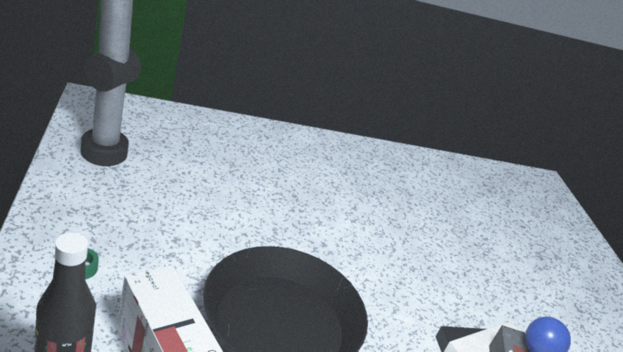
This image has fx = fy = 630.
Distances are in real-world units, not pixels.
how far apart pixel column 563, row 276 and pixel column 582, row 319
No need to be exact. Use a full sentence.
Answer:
The Euclidean distance from pixel column 563, row 276 to pixel column 582, row 319 measures 110mm.
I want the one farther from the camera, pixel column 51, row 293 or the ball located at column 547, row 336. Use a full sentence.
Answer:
Of pixel column 51, row 293 and the ball located at column 547, row 336, the one sitting further away is the ball located at column 547, row 336.
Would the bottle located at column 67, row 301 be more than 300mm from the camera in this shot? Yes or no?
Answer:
yes
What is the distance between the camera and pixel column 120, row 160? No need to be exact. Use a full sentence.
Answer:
Pixel column 120, row 160 has a depth from the camera of 1125mm.
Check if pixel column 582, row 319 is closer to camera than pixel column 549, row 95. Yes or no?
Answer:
yes
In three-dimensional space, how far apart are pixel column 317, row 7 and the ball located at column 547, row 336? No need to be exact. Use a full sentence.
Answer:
Pixel column 317, row 7 and the ball located at column 547, row 336 are 3868mm apart.
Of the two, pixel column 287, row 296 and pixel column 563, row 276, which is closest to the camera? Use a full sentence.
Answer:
Looking at pixel column 287, row 296 and pixel column 563, row 276, the camera sits closer to pixel column 287, row 296.
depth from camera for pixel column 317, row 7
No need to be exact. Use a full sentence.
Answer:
The estimated depth of pixel column 317, row 7 from the camera is 4417mm.
